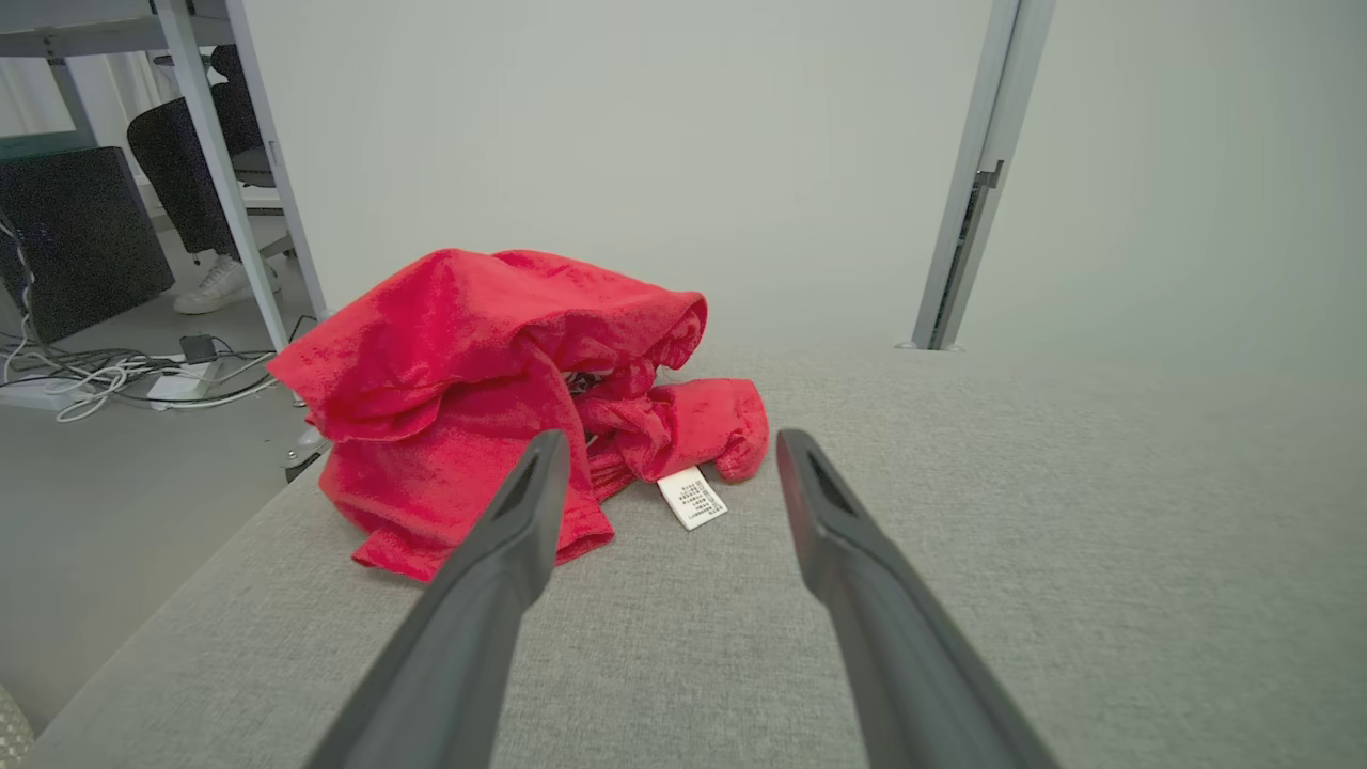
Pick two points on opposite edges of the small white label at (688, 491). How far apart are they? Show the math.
Actual span ≈ 3.0 cm
Endpoints: (677, 472), (706, 521)
Apparent span = √((706 - 677)² + (521 - 472)²) = 57 px
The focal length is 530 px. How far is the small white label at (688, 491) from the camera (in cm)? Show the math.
Depth = focal length × actual span / apparent span = 530 × 3.0 / 57 = 27.9 cm
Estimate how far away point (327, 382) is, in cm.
20.6
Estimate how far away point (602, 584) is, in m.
0.234
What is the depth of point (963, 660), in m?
0.060
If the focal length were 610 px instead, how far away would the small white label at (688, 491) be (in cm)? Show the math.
Depth = focal length × actual span / apparent span = 610 × 3.0 / 57 = 32.1 cm
